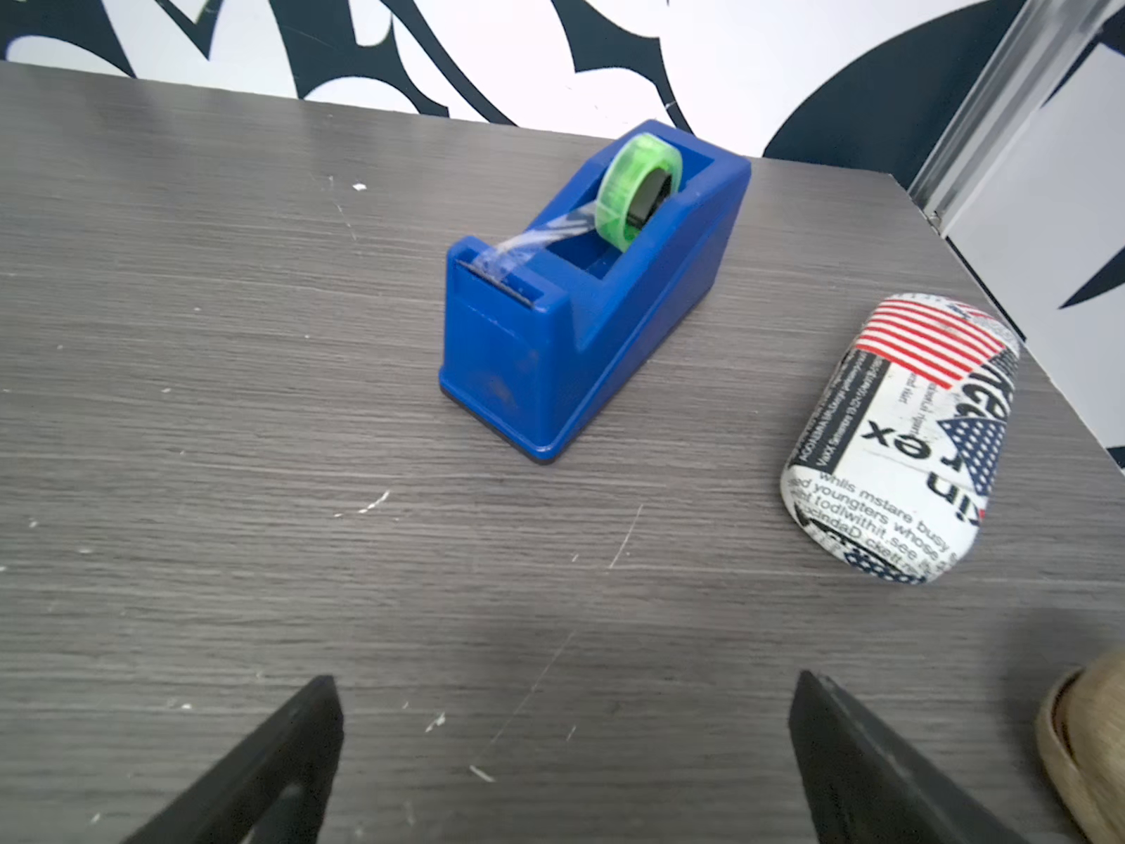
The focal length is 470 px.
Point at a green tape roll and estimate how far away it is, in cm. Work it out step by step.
Position in the image: (642, 177)
Endpoints: (598, 230), (670, 144)
Span in the image = √((670 − 598)² + (230 − 144)²) = 112 px
Real span ≈ 4.5 cm
Distance from the camera = focal length × real span ÷ span in the image = 470 × 4.5 ÷ 112 = 18.9 cm
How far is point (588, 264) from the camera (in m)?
0.195
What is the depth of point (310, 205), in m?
0.281
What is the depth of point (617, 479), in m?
0.187
